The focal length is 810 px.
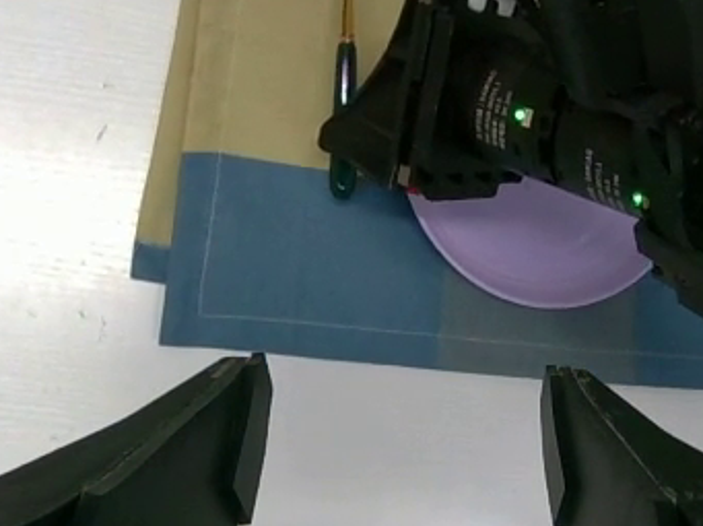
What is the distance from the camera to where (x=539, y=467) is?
50.7 cm

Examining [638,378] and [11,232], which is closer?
[11,232]

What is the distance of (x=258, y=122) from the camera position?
0.47m

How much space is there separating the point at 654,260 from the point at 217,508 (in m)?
0.20

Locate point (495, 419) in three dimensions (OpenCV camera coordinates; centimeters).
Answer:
(9.1, 9.9, 50.1)

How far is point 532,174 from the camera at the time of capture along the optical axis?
0.34 m

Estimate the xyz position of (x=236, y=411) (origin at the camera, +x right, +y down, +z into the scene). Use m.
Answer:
(-0.019, 0.025, 0.140)

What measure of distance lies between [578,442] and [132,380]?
1.224ft

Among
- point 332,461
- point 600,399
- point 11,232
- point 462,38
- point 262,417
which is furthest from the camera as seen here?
point 332,461

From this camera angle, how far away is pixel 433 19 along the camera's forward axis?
0.34 m

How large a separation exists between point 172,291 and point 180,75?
120 millimetres

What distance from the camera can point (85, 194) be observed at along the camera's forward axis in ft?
1.49

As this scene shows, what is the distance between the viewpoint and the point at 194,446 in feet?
0.38

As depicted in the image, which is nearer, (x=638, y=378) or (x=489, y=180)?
(x=489, y=180)

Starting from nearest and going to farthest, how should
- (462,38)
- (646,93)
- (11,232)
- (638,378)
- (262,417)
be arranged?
(262,417) → (646,93) → (462,38) → (11,232) → (638,378)

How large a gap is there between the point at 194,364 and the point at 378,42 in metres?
0.21

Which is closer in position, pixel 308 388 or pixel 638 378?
pixel 308 388

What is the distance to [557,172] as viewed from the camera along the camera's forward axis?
32.4cm

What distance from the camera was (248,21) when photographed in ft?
1.55

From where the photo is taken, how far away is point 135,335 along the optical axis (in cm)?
45.9

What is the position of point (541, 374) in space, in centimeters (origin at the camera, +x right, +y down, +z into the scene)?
(12.1, 7.1, 50.4)

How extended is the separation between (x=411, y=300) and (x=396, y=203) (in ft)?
0.19

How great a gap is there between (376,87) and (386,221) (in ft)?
0.35
